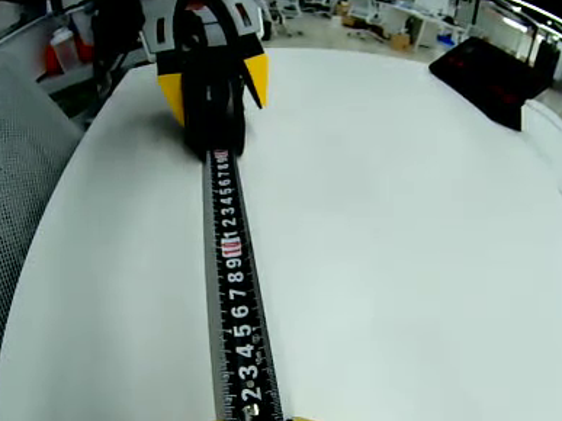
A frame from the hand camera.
### Estimate depth: pixel 418,304. (in millimeters) Number only.
154

### Estimate depth: pixel 154,254. (in millimeters) Number only.
170

### Estimate depth: pixel 7,127. (in millimeters) Number only.
209

### Estimate depth: pixel 48,399. (in millimeters) Number only.
100

### Estimate depth: pixel 263,183. (in millimeters) Number only.
218

